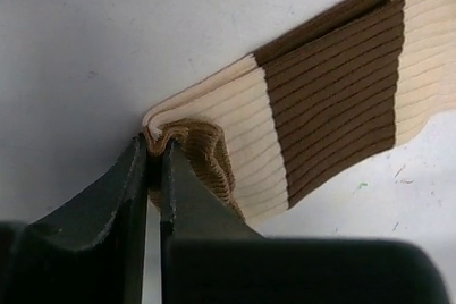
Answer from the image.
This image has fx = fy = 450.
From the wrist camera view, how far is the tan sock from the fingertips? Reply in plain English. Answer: Straight-line range from the fingertips to the tan sock: 142 millimeters.
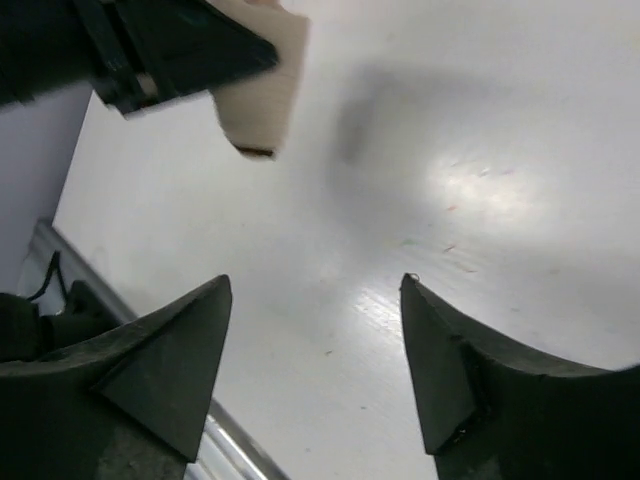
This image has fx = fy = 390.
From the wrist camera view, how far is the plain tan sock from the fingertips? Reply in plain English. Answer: Straight-line range from the fingertips to the plain tan sock: 150 millimeters.
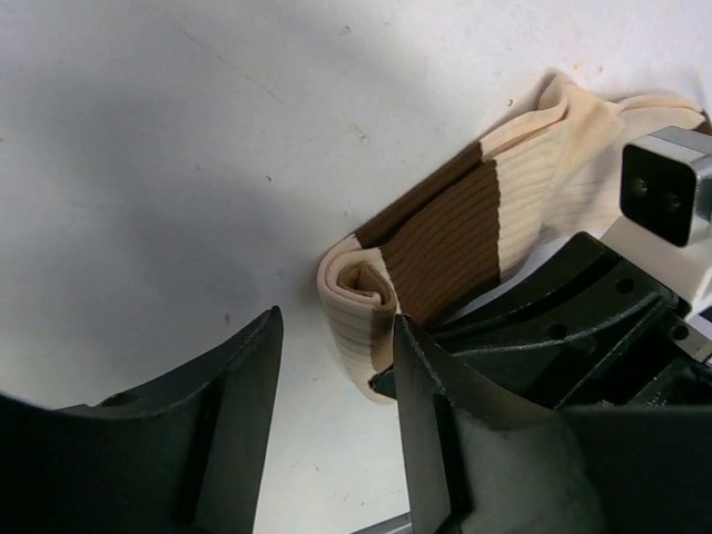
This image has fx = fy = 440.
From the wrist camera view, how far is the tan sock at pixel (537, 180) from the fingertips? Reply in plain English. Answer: Straight-line range from the fingertips to the tan sock: 124 millimeters.
